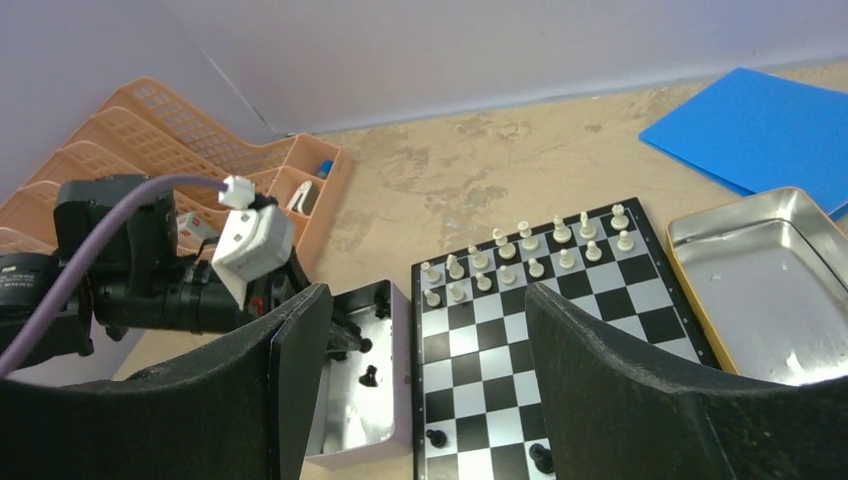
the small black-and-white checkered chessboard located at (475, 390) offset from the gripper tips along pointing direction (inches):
3
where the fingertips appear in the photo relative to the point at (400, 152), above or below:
below
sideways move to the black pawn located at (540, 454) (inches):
4 right
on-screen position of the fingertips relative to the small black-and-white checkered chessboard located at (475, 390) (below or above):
above
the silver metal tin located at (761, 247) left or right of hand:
right
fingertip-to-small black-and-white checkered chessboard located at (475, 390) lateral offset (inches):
2 right
